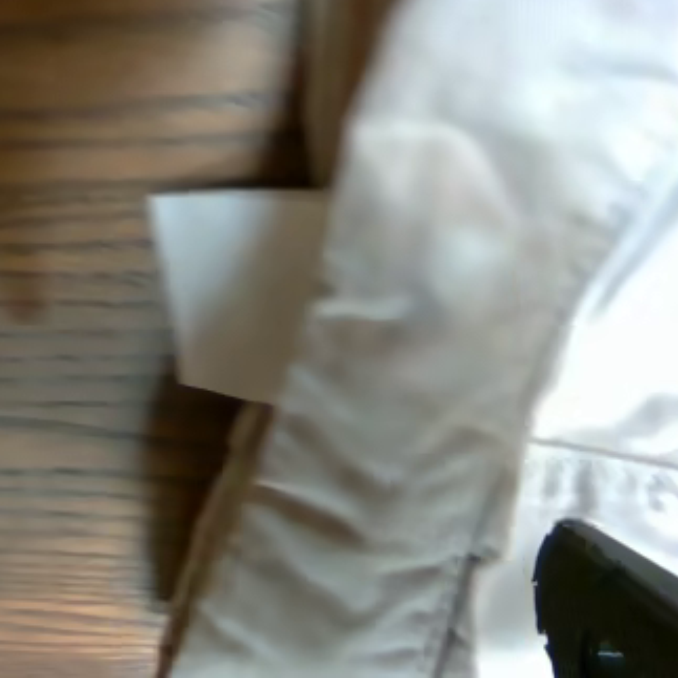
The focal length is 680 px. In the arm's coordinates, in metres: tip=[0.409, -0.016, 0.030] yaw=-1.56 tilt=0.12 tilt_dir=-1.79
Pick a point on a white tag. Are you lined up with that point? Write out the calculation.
White tag: at (238, 290)
Spot straight below the gripper: (231, 393)
Gap right in the picture: about 0.001 m
Gap up in the picture: about 0.021 m
Picture right, in the arm's axes = (cos(yaw), sin(yaw)) = (cos(-1.56), sin(-1.56)) = (0.011, -1.000)
Picture up, in the arm's axes = (-sin(yaw), cos(yaw)) = (1.000, 0.011)
Move = gap right * picture right + gap up * picture up = 0.001 * (0.011, -1.000) + 0.021 * (1.000, 0.011) = (0.021, -0.001) m
New position = tip + move = (0.409, -0.016) + (0.021, -0.001) = (0.430, -0.017) m
Length of the move = sqrt(0.021^2 + (-0.001)^2) = 0.021 m
Lined up (within 0.02 m)? 0.021 >= 0.02, so no
